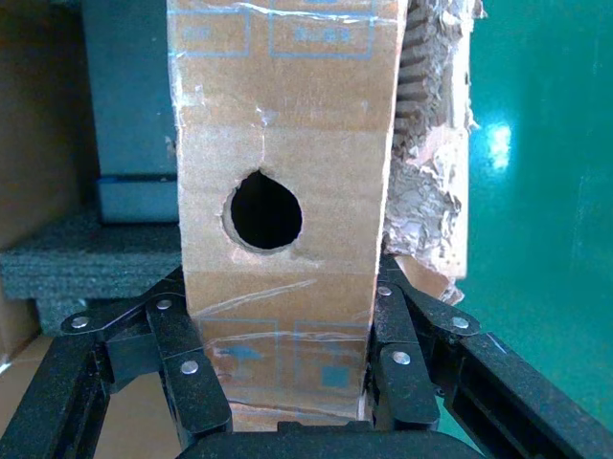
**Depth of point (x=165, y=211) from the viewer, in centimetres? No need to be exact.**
35 centimetres or so.

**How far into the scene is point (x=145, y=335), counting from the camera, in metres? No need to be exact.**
It's about 0.11 metres away.

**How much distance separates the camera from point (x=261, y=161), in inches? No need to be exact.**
4 inches from the camera.

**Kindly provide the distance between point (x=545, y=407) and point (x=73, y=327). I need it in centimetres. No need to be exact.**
Somewhere around 11 centimetres.

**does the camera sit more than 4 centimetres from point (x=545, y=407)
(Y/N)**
Y.

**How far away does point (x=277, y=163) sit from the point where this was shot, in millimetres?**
Its depth is about 92 millimetres.

